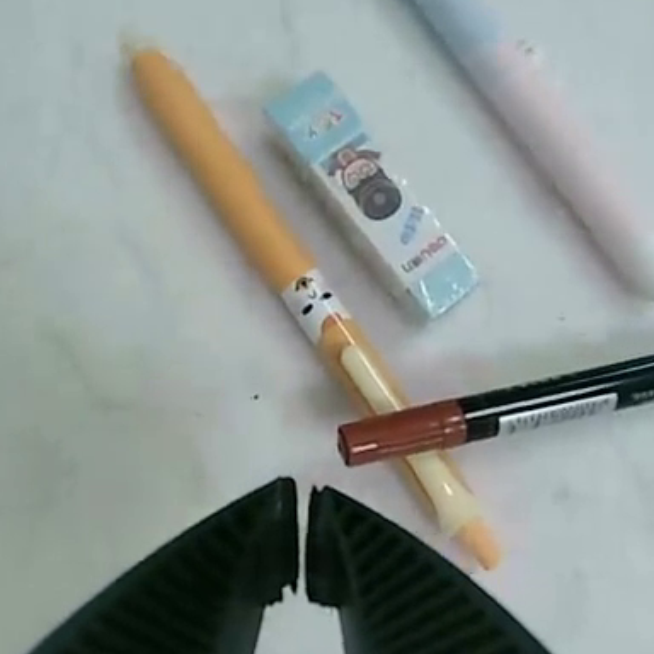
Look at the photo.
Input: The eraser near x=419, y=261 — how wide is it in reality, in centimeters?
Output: 1.7 centimeters
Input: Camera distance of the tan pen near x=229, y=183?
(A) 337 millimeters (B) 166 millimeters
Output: (B)
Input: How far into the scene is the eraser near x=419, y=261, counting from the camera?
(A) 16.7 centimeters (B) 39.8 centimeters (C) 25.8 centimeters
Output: (A)
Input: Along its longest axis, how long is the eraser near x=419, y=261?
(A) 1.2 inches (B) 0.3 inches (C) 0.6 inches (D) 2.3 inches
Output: (D)
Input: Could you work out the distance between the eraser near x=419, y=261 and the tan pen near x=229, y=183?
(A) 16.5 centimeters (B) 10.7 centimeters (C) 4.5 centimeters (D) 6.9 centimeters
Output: (C)
